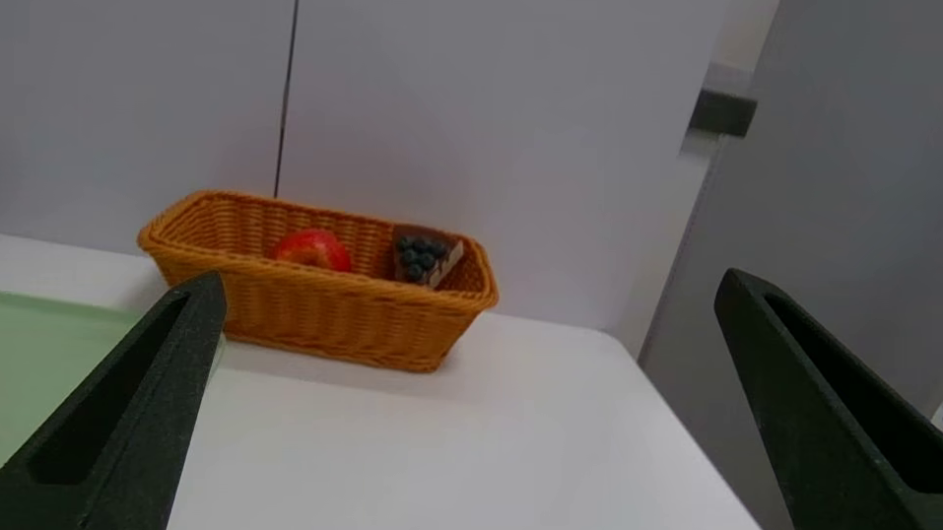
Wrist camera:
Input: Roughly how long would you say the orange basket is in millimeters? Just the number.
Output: 264
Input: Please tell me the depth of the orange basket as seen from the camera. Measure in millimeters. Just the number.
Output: 529
